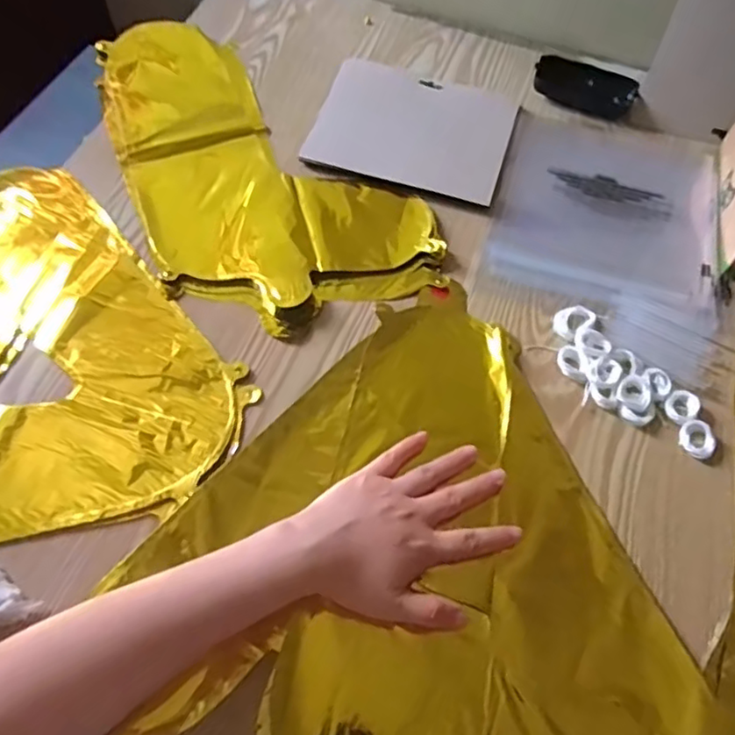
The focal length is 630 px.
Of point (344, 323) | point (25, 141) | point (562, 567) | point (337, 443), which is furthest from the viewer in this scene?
point (25, 141)

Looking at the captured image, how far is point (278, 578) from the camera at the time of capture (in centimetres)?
37.2

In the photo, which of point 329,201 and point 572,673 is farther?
point 329,201

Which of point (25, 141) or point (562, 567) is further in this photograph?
point (25, 141)

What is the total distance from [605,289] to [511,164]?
16.4 cm

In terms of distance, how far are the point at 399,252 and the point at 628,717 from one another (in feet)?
1.267

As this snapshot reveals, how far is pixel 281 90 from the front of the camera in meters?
0.683

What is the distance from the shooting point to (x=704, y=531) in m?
0.449

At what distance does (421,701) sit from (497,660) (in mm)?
55

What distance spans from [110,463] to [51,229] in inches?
9.55

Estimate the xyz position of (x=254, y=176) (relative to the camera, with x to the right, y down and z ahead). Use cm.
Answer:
(-10.9, -18.6, 60.5)

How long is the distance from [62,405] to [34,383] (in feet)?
0.112

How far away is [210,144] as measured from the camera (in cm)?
63.5

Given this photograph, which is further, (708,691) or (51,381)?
(51,381)

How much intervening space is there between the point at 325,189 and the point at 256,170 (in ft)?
0.232

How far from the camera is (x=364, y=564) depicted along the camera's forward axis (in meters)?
0.394

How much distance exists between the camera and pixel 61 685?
1.079 feet

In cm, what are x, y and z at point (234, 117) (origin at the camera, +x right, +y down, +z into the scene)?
(-13.7, -25.9, 64.3)

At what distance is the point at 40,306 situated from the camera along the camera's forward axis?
0.519 meters

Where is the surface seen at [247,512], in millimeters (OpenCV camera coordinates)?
(-84, 102, 443)

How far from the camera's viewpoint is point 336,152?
24.53 inches

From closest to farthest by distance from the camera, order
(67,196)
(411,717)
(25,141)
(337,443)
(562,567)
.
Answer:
(411,717) → (562,567) → (337,443) → (67,196) → (25,141)

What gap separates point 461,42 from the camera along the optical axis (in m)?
0.739
